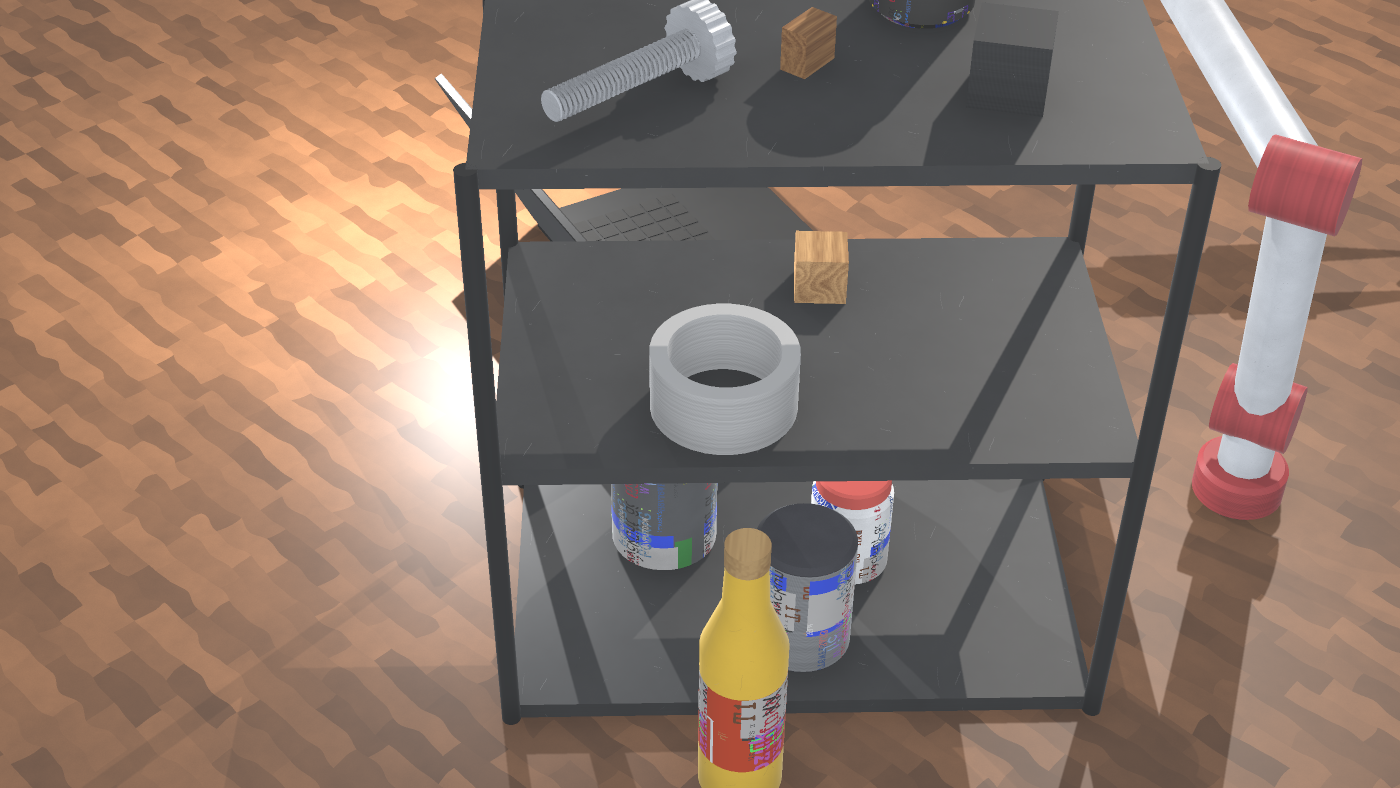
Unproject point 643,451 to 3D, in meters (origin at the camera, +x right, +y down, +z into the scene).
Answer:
(-0.037, 0.038, 1.263)

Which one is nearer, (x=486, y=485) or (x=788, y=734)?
(x=486, y=485)

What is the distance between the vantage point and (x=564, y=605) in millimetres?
1476

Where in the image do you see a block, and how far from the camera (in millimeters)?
[821,267], 1364 millimeters

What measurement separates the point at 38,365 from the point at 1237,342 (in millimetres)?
1076

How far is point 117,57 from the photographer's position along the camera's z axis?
2.108 meters

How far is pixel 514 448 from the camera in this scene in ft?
4.148

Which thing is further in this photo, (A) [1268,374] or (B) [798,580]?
(A) [1268,374]

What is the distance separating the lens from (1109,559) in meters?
1.538

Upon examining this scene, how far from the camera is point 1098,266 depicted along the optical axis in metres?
1.834

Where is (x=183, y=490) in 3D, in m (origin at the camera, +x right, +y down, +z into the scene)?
(-0.426, 0.080, 1.589)

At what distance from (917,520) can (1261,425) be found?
280 millimetres

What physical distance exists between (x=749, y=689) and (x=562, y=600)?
0.256 meters

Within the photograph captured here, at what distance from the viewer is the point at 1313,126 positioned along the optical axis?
2.024 m

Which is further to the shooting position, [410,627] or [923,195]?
[923,195]

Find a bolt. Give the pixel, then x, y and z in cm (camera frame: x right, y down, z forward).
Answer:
(683, 48), at (-1.0, -20.5, 114.3)

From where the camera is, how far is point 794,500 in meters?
1.566

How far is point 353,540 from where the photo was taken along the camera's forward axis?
1546 mm

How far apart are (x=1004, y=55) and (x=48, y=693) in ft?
2.744
